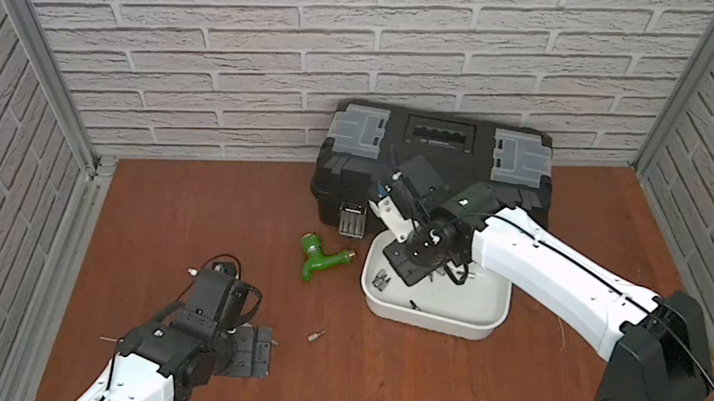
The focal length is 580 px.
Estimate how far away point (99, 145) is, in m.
1.238
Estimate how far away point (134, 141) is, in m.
1.223
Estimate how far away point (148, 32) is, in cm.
103.0
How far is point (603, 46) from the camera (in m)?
1.050
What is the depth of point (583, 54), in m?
1.065
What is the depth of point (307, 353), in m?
0.954
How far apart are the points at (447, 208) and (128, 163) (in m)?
0.825
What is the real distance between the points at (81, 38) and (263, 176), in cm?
42.1
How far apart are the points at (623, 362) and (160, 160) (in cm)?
101.3
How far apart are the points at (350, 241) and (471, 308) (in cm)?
24.7
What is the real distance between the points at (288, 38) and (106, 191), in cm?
49.4
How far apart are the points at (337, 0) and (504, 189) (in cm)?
42.3
